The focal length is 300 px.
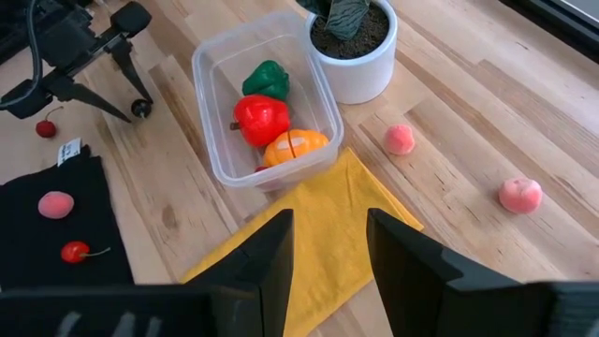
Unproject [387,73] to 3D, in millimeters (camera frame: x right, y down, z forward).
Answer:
(91, -106, 336)

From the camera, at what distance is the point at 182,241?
34.7 cm

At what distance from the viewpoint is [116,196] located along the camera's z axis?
384mm

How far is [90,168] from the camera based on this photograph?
397 mm

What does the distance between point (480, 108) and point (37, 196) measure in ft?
1.796

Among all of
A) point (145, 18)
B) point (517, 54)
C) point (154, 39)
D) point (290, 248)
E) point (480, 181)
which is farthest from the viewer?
point (154, 39)

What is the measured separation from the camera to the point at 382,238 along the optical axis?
0.288ft

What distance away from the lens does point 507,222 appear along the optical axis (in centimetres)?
28.6

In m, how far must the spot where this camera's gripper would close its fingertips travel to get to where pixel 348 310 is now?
0.217

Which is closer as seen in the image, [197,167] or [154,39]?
[197,167]

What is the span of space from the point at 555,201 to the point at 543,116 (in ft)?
0.294

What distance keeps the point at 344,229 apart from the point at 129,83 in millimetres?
378

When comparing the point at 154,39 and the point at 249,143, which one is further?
the point at 154,39

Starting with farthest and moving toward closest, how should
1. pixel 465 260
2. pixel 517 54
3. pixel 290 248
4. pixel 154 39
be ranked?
pixel 154 39
pixel 517 54
pixel 290 248
pixel 465 260

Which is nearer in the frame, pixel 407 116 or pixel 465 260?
pixel 465 260

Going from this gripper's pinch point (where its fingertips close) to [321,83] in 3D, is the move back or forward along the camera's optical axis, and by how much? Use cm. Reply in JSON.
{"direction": "forward", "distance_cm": 17.2}

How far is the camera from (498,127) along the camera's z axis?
0.316m

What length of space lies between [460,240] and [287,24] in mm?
282

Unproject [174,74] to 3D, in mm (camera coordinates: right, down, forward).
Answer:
(-188, -136, 432)

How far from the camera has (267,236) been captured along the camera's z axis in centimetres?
8.2

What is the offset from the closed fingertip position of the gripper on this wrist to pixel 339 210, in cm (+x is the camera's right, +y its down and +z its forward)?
(2.4, 2.3, 20.3)

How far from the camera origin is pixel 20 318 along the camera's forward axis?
0.119ft

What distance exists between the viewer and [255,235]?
0.082 metres

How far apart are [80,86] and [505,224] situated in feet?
1.578

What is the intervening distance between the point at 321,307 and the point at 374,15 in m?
0.294

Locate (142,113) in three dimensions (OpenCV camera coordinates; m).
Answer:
(-0.221, -0.075, 0.409)

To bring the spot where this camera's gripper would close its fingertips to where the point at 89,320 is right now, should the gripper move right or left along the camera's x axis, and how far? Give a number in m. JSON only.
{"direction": "left", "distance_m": 0.037}
